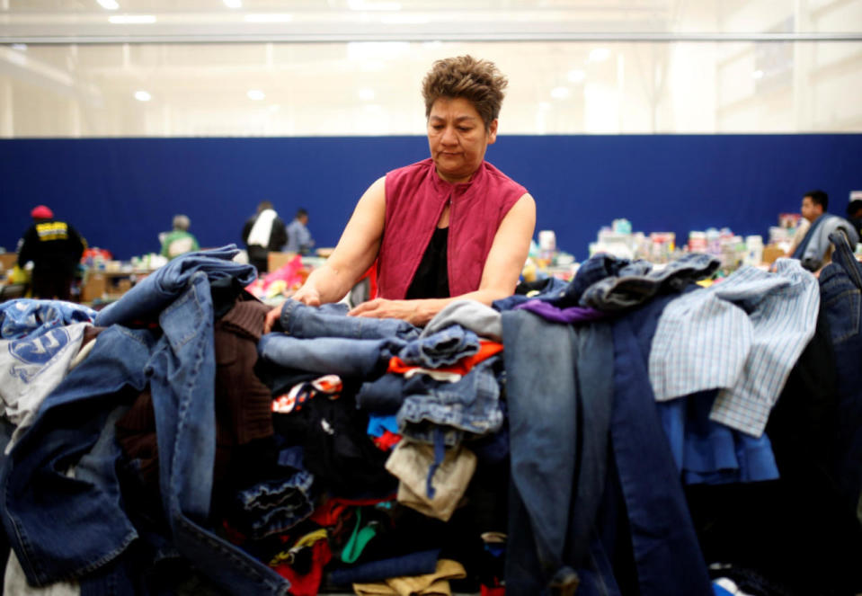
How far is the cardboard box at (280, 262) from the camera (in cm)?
622.3
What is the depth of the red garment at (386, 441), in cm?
106.5
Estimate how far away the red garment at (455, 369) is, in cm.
111.2
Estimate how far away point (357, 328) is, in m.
1.248
